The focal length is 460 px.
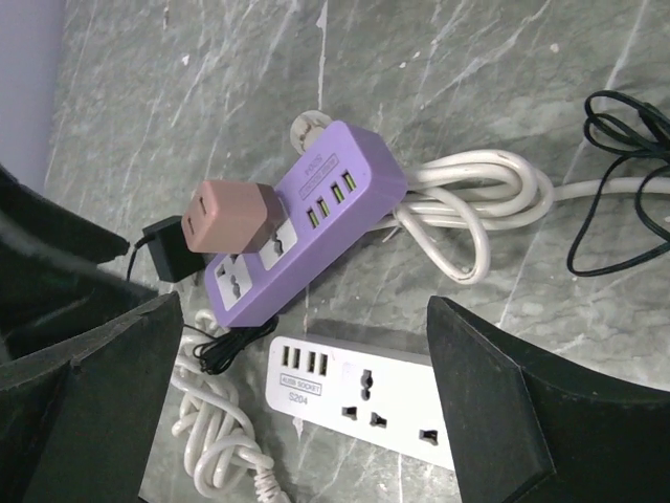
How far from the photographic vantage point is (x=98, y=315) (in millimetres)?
234

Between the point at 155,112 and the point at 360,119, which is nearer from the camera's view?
the point at 360,119

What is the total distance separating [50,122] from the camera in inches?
26.08

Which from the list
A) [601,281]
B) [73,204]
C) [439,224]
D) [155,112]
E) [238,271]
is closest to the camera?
[601,281]

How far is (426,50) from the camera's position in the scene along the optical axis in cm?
29.3

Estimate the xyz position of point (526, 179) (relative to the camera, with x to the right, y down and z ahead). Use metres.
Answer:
(0.093, -0.035, 0.224)

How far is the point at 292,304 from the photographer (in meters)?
0.34

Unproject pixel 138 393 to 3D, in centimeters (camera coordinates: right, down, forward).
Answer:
(-5.0, 3.6, 11.4)

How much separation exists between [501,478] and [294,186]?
0.20 m

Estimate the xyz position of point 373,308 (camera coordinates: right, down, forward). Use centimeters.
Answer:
(2.4, 3.7, 29.7)

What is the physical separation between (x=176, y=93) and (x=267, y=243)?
0.27 m

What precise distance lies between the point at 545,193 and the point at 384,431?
153 mm

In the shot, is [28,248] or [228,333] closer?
[28,248]

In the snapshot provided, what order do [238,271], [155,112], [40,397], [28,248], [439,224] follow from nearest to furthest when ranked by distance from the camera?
[40,397], [28,248], [439,224], [238,271], [155,112]

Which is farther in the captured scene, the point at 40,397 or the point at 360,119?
the point at 360,119

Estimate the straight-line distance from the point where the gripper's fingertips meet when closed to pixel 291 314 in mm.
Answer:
192

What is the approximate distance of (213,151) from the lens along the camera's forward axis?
41.4cm

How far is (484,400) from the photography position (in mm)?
99

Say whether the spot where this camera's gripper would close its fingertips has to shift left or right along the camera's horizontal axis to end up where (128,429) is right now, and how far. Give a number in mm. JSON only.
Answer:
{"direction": "left", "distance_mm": 40}

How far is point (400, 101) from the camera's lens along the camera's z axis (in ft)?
0.99

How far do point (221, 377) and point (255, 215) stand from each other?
16.9 centimetres

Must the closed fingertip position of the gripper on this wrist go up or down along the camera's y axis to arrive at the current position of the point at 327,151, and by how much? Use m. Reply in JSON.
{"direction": "up", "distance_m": 0.072}

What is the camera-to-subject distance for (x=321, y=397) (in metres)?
0.28

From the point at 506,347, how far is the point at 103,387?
87 mm

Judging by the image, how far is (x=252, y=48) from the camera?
15.54 inches

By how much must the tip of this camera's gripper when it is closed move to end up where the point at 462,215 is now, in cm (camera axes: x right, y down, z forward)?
(7.8, -3.7, 9.6)

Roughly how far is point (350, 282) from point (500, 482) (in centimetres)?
22.1
